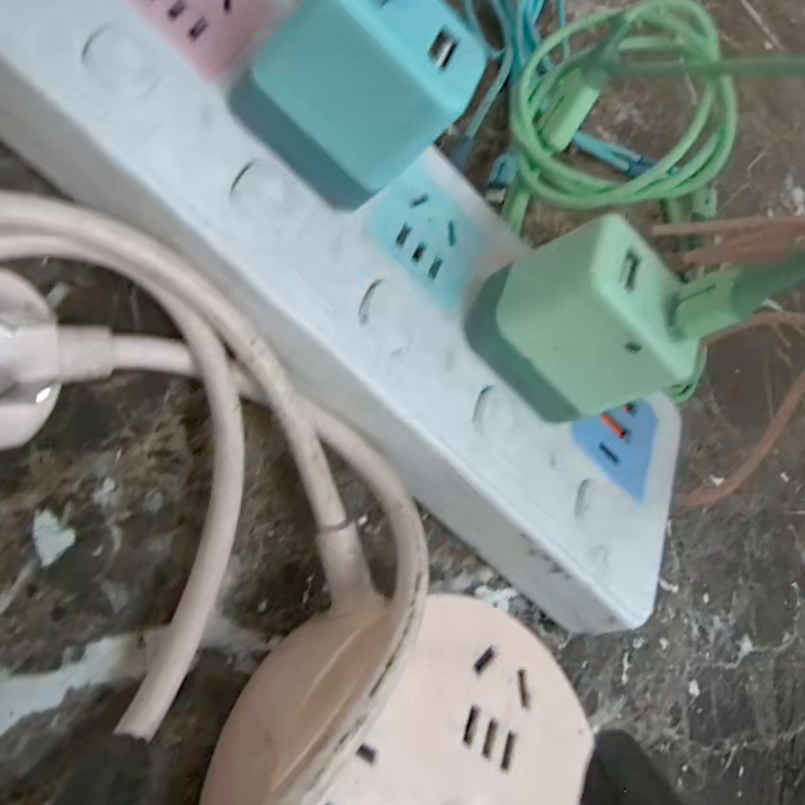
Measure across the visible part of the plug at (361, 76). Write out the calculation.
Real size ~ 3.8 cm
Opposite edges: (293, 12), (432, 142)
Size in the image = sqrt((432 - 293)**2 + (142 - 12)**2) = 190 px
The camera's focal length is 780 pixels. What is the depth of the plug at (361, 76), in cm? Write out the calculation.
Depth = focal length * real size / size in the image = 780 * 3.8 / 190 = 15.6 cm
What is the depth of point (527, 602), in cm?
23.7
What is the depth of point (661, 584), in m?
0.281
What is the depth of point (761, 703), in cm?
29.5
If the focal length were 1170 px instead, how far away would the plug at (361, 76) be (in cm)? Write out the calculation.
Depth = focal length * real size / size in the image = 1170 * 3.8 / 190 = 23.4 cm
